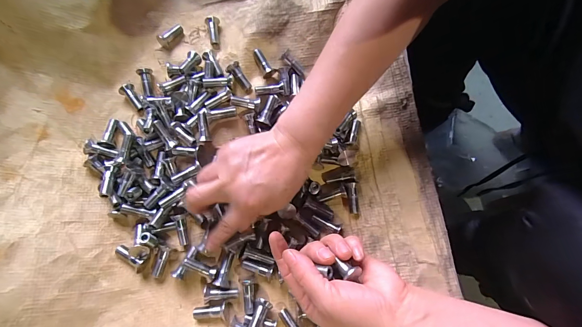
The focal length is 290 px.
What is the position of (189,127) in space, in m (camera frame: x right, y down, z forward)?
(-0.118, -0.042, 0.342)

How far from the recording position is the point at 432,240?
0.312 metres

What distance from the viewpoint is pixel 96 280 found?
0.300 metres

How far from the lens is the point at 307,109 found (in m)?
0.269

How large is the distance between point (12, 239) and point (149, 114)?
0.179m

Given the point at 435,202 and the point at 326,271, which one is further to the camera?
the point at 435,202

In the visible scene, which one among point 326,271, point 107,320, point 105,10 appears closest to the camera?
point 326,271

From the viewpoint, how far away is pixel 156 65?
39.1 cm

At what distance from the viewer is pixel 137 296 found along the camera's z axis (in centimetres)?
30.6

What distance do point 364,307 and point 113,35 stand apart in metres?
0.416

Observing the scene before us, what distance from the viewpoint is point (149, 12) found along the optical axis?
0.394 metres

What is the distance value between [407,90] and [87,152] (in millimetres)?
383

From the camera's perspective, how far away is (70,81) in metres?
0.357

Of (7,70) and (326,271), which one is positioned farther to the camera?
(7,70)

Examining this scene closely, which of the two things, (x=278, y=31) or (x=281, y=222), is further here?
(x=278, y=31)

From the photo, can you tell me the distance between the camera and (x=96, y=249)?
1.019ft

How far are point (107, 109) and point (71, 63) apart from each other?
65 mm

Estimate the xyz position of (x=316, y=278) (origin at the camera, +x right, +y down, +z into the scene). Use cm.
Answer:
(2.0, 9.2, 23.5)

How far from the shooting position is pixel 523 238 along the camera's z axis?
0.249 metres

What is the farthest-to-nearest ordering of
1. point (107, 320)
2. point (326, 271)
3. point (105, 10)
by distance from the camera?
point (105, 10)
point (107, 320)
point (326, 271)

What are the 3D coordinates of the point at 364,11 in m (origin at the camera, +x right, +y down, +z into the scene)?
(0.062, -0.129, 0.249)

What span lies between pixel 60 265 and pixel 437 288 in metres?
0.378

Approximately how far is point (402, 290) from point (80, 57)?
433 mm
